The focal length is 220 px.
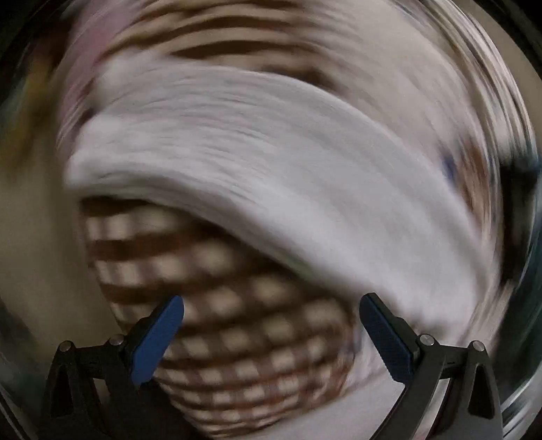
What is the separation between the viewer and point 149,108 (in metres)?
0.129

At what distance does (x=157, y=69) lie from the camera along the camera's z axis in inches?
5.33

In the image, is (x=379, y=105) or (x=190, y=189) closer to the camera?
(x=190, y=189)

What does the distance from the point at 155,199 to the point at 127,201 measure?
0.024 m

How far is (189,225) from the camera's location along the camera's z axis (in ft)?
0.467

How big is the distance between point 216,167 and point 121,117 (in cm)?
9.2

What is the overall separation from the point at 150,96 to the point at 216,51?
0.075m

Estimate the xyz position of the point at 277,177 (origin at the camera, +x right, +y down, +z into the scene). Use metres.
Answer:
(0.005, -0.031, 0.155)

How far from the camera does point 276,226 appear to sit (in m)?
0.145

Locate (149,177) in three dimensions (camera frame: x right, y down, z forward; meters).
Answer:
(-0.084, -0.030, 0.130)

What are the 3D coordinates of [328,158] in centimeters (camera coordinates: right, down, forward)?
(4.5, -4.9, 15.9)

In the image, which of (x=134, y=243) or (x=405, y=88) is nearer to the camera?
(x=134, y=243)

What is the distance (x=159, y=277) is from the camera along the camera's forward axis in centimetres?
14.0

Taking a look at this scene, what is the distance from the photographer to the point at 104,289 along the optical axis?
0.433 ft

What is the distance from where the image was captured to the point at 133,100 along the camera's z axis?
0.128m

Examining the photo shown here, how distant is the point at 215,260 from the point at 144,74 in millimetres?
175

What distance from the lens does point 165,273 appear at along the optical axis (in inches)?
5.55

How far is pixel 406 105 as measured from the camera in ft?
0.649

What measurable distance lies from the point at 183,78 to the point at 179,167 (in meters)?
0.082

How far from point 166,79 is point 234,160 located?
100mm
